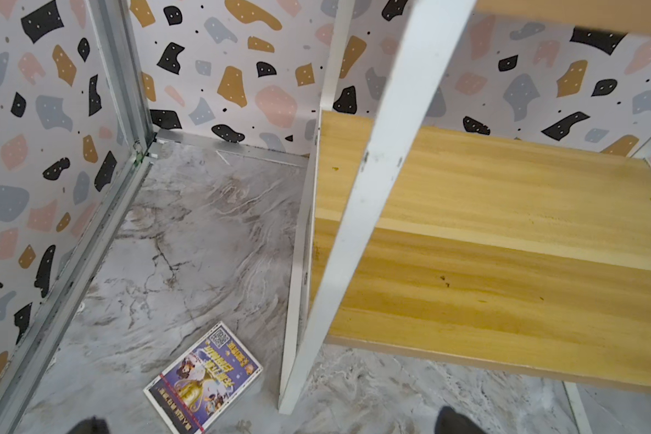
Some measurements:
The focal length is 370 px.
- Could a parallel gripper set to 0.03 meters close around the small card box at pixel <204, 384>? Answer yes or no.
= No.
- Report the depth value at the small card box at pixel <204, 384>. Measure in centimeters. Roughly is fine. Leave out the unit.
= 32
